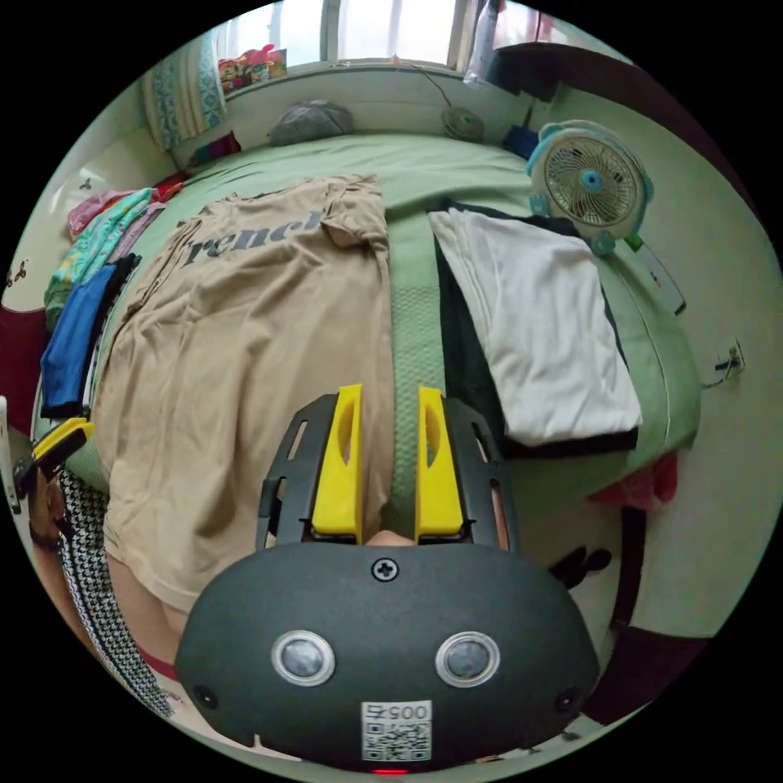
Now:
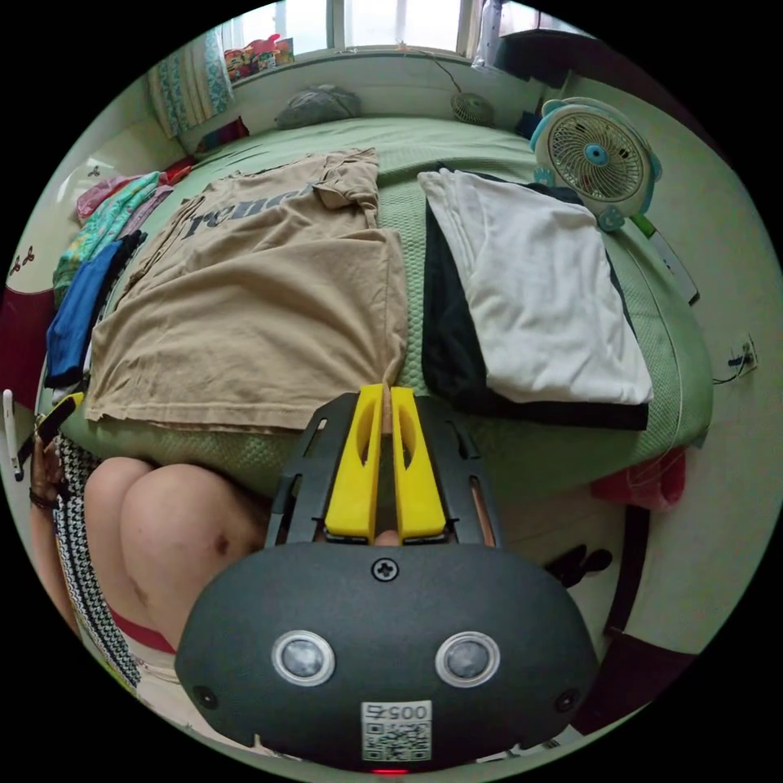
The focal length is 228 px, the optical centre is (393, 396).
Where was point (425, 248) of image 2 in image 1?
[439, 295]
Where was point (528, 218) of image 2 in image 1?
[533, 261]
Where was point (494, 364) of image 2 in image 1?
[513, 421]
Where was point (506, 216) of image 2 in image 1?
[513, 260]
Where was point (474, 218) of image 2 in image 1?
[486, 266]
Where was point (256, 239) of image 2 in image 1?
[265, 278]
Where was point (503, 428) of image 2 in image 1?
[517, 466]
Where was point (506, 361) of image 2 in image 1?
[522, 417]
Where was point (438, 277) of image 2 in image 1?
[455, 331]
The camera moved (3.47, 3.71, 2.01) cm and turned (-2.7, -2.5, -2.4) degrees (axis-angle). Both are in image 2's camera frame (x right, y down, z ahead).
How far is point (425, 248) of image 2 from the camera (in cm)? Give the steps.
Same point in image 1: (439, 295)
Lens distortion: too large to triangulate
Estimated depth: about 22.5 cm
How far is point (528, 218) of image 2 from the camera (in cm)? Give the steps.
Same point in image 1: (533, 261)
Lens distortion: too large to triangulate
Estimated depth: about 20.5 cm
